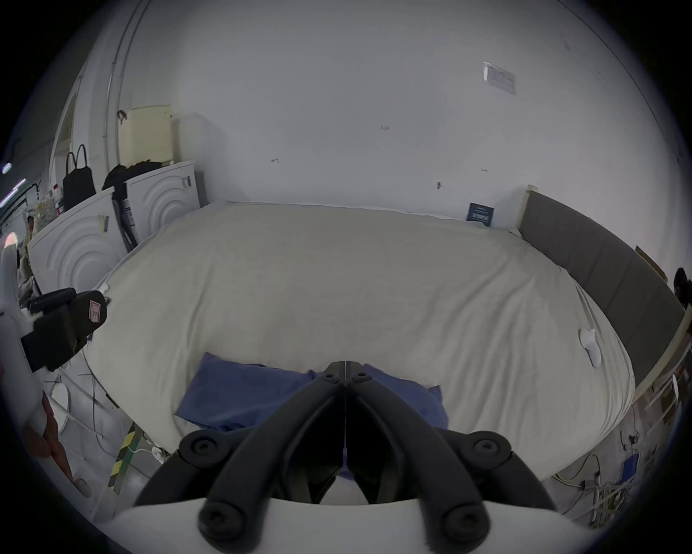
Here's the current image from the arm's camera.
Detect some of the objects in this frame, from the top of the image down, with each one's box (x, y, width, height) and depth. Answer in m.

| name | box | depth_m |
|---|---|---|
| dark blue box | [466, 203, 28, 24] | 1.060 |
| blue folded cloth | [176, 353, 272, 79] | 0.219 |

